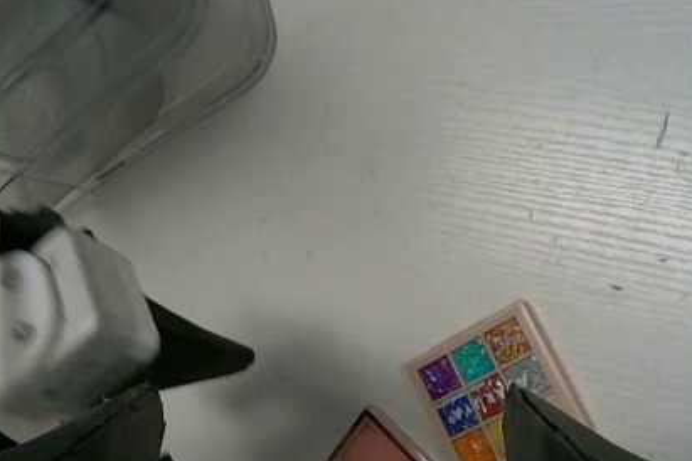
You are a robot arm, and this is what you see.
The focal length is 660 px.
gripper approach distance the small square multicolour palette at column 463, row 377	101 mm
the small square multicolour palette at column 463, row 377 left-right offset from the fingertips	55 mm right
